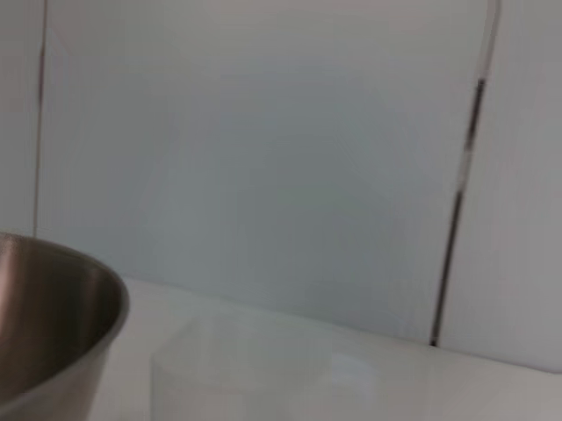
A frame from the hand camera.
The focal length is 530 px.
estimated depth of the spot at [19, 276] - 10 inches
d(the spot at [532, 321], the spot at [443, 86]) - 7 inches
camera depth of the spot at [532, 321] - 16 inches
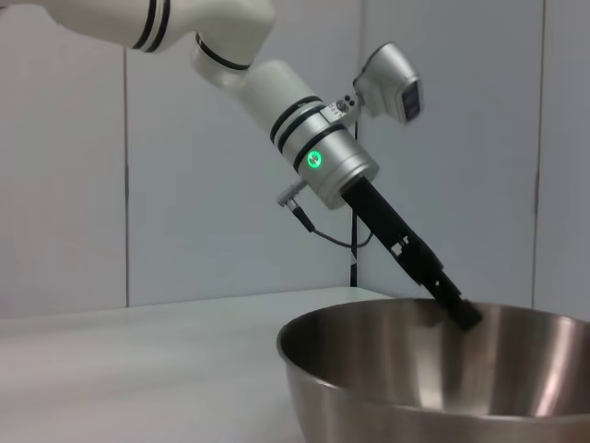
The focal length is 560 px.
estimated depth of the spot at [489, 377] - 16 inches
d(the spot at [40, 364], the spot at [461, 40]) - 25 inches
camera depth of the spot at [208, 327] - 28 inches
